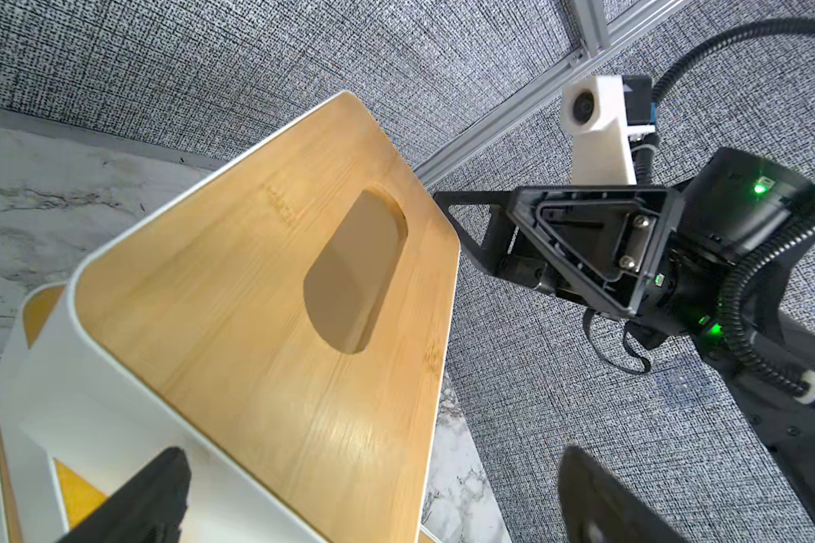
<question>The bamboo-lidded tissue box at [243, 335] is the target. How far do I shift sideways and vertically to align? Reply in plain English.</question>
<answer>Needs 3.4 cm to the left and 2.2 cm up to point at the bamboo-lidded tissue box at [243, 335].</answer>
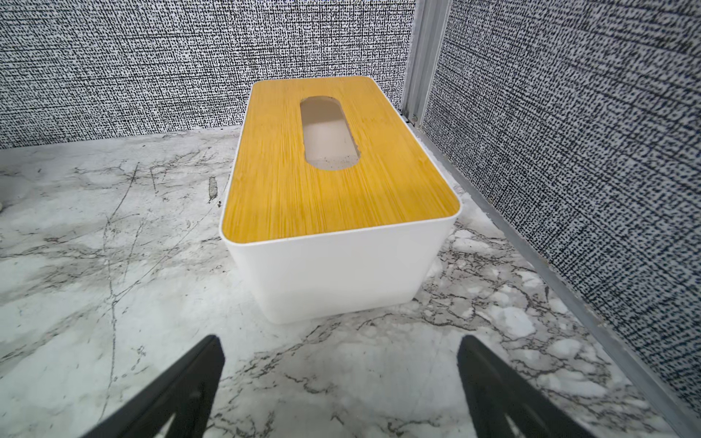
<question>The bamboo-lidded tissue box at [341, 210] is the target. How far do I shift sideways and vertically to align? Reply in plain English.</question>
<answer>Needs 0.1 cm to the left and 3.0 cm up to point at the bamboo-lidded tissue box.</answer>
